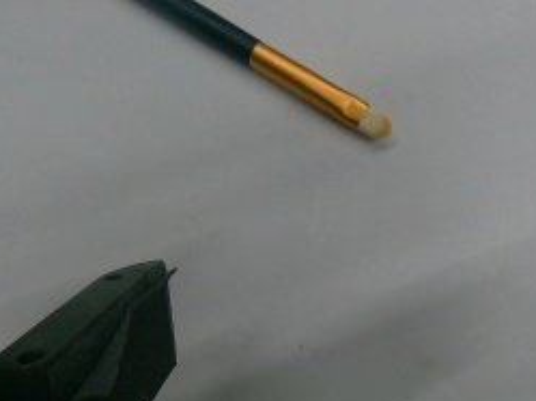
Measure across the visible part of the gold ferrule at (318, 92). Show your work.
Real size ≈ 3.6 cm
Edge pixels: (251, 53), (363, 118)
Size in pixels = √((363 - 251)² + (118 - 53)²) = 129 px
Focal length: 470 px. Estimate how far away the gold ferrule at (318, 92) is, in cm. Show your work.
Depth = focal length × real size / size in pixels = 470 × 3.6 / 129 = 13.1 cm
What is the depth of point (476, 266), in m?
0.130
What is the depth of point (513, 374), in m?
0.125
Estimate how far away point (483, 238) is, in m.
0.132
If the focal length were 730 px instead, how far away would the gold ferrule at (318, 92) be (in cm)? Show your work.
Depth = focal length × real size / size in pixels = 730 × 3.6 / 129 = 20.4 cm
